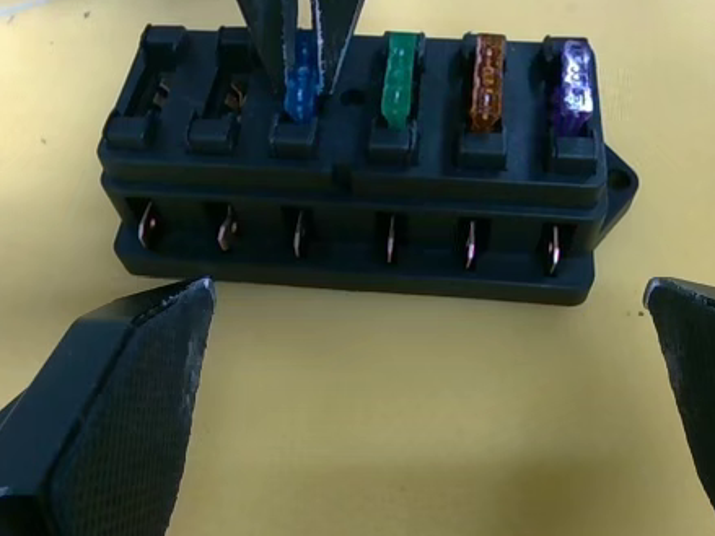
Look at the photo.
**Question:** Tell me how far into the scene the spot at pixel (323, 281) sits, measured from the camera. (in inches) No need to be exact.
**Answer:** 5 inches

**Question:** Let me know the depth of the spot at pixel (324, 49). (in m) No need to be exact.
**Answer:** 0.11 metres

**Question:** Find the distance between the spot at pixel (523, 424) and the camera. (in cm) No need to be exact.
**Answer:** 11 centimetres

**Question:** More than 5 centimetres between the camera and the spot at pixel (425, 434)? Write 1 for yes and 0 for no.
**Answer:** 1

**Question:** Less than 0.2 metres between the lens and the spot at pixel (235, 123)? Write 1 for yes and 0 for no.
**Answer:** 1

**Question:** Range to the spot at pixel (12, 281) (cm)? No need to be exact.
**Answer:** 14 centimetres

